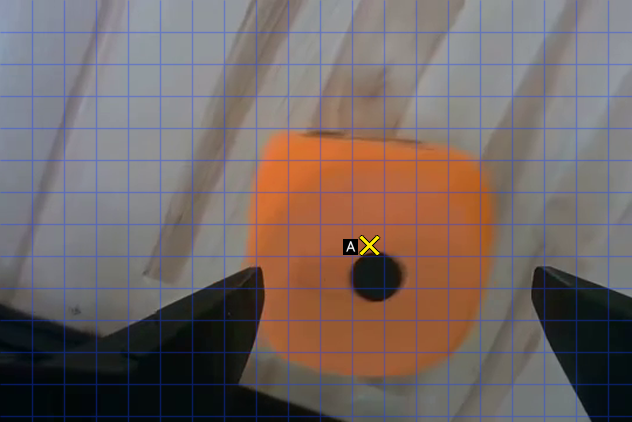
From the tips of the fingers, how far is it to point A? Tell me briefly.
roughly 1.5 cm

